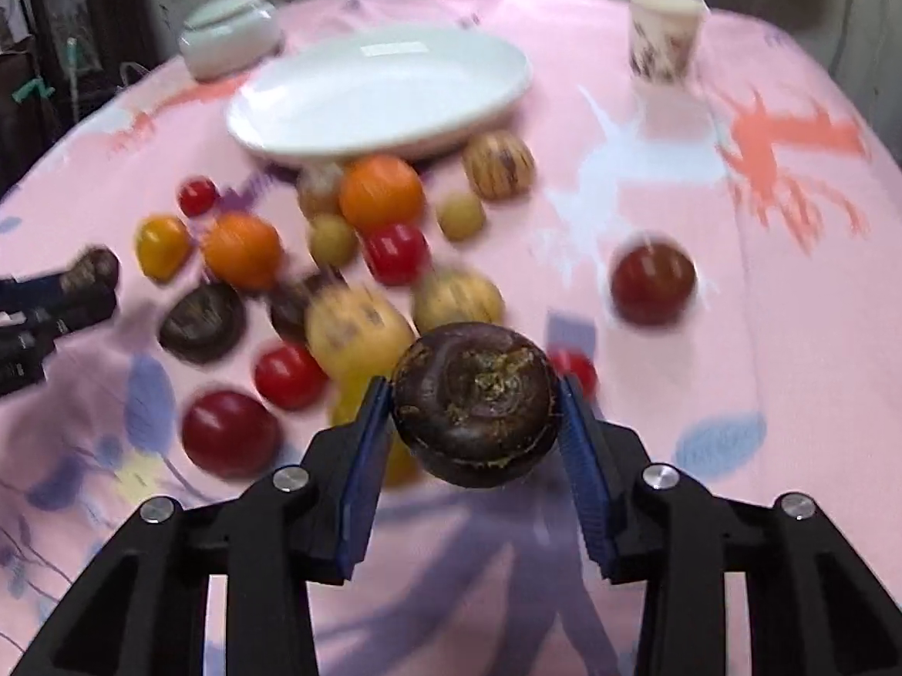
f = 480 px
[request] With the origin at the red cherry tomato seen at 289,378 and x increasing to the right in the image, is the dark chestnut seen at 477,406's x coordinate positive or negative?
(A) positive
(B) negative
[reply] A
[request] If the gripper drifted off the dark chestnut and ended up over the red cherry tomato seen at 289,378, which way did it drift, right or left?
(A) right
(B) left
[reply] B
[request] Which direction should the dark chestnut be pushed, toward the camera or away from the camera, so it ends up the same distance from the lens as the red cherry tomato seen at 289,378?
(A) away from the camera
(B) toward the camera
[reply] A
